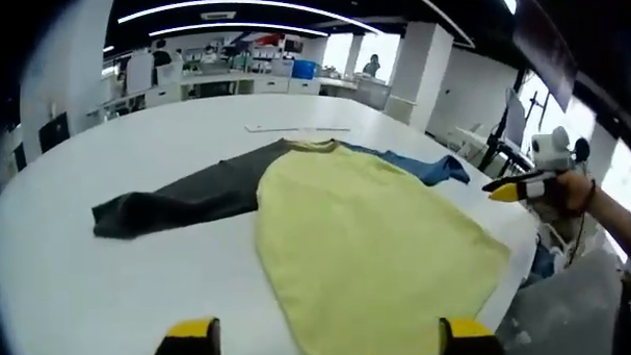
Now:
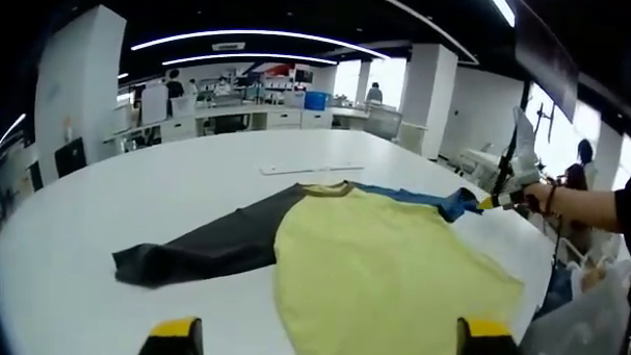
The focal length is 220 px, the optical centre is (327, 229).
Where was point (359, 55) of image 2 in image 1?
[351, 28]
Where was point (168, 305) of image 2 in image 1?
[146, 255]
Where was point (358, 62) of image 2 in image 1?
[349, 36]
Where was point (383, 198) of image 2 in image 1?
[368, 156]
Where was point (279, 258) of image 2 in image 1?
[261, 205]
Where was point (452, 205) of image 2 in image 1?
[437, 170]
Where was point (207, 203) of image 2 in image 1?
[190, 158]
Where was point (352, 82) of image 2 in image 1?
[343, 55]
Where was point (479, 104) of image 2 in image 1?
[471, 86]
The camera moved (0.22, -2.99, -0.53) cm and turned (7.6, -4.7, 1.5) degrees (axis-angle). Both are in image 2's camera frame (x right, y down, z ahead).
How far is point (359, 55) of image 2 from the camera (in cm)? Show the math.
Same point in image 1: (351, 28)
Lens distortion: too large to triangulate
Estimated depth ≈ 492.9 cm
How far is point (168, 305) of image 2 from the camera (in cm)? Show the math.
Same point in image 1: (146, 255)
Lens distortion: too large to triangulate
Estimated depth ≈ 18.9 cm
